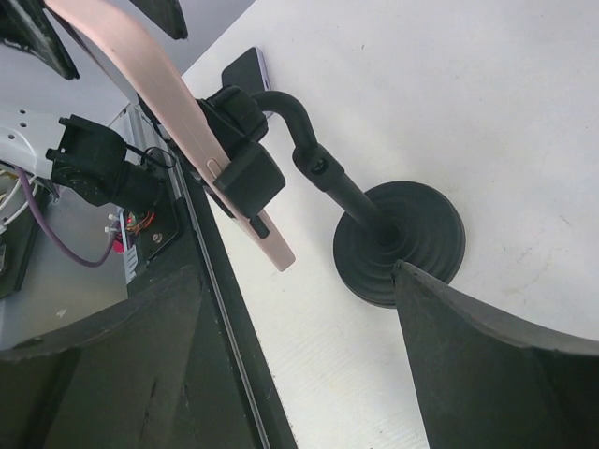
Which is farther from the spot the photo was taken from, point (x=490, y=382) or point (x=147, y=331)? Tell me briefly.
point (x=147, y=331)
Which is farther from the spot the photo was taken from, point (x=503, y=245) or point (x=357, y=79)? Tell me briefly.
point (x=357, y=79)
Which is farther from the spot the photo was taken from, point (x=284, y=55) or point (x=457, y=351)? Tell me briefly.
point (x=284, y=55)
Find the distance between point (x=583, y=143) and the camera. I need it in cm. Tell me briefly.
27.0 cm, roughly.
Now find how far point (x=503, y=245) is from point (x=490, y=382). I need it in cm. Tell me briefly.
Looks like 23.0 cm.
Quick check: how far is point (x=357, y=79) from point (x=457, y=351), in cm? Tell me briefly.
Looks like 38.9 cm.
What is the distance between point (x=147, y=331) and point (x=583, y=143), measured point to point, in cm? Answer in a sentence.
My estimate is 31.9 cm.
